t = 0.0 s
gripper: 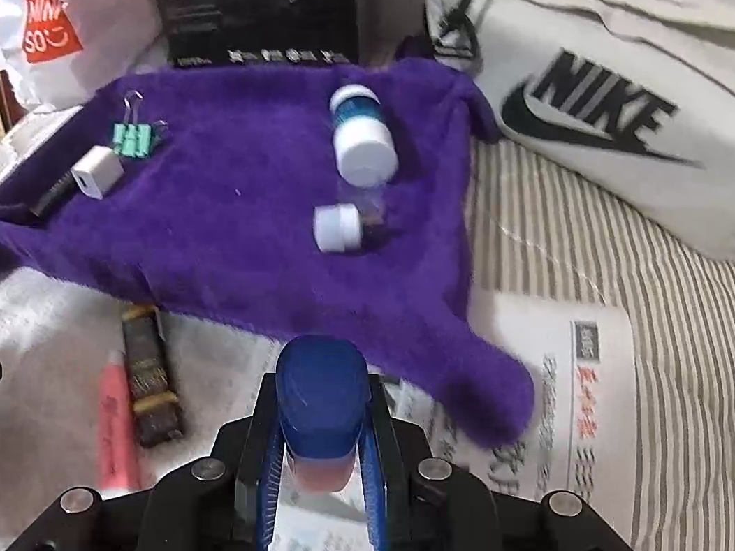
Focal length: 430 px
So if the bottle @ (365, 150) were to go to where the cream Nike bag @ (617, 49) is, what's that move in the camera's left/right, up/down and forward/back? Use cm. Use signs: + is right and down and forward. (15.1, -6.2, -5.9)
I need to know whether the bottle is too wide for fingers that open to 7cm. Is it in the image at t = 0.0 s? No.
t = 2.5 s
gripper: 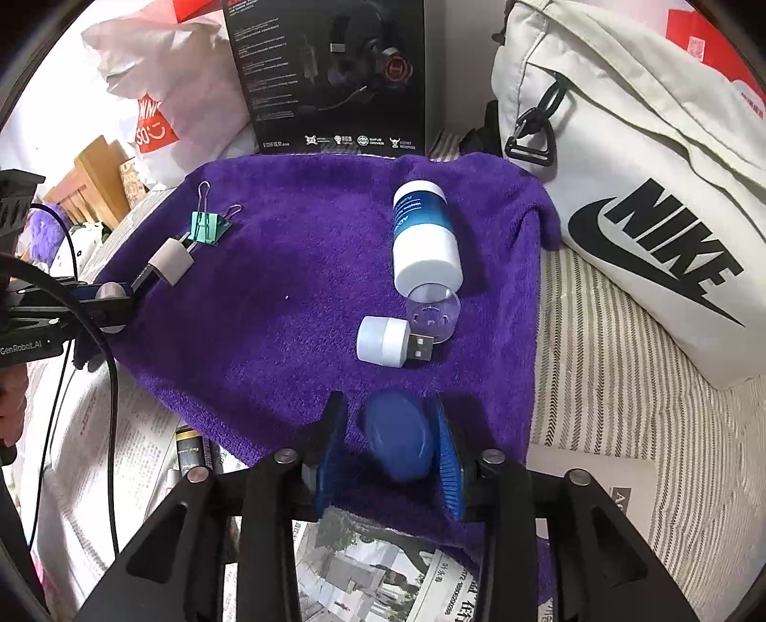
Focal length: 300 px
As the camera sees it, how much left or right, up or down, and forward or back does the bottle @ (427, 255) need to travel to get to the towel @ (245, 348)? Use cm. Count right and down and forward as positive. (-10.2, 4.7, 1.9)
